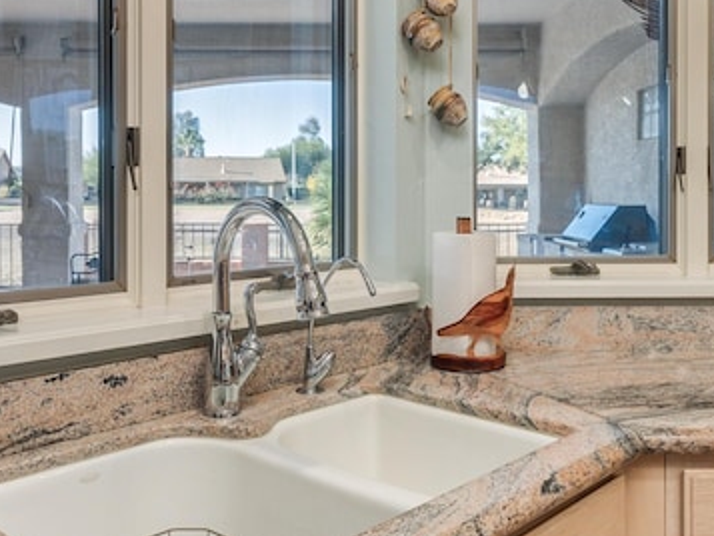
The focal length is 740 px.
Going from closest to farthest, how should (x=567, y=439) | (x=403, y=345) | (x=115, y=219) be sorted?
(x=567, y=439) → (x=115, y=219) → (x=403, y=345)

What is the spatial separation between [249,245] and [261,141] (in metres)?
0.23

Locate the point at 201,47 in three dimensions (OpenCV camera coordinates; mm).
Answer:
(-322, -460, 1536)

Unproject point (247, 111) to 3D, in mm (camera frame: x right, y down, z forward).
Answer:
(-239, -345, 1622)

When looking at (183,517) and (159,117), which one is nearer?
(183,517)

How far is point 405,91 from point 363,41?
0.17 meters

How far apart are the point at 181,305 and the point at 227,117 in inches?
16.5

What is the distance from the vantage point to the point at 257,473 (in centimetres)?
114

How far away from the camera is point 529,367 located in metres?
1.60

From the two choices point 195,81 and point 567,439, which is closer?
point 567,439

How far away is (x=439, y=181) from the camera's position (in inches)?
70.6

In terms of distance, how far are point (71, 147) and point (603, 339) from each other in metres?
1.25

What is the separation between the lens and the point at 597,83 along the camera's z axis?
6.12 feet

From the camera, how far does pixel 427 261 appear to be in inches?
69.9

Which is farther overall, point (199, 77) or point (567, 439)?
point (199, 77)

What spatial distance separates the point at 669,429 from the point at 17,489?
0.95 metres

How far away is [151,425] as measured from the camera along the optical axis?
125cm

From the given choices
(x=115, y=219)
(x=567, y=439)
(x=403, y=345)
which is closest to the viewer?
(x=567, y=439)

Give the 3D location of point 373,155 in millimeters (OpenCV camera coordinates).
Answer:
(40, -276, 1783)

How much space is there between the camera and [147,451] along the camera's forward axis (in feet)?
3.86

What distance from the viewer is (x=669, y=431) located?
1.15 meters

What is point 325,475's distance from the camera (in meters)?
1.04

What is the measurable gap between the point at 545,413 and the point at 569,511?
0.22 meters
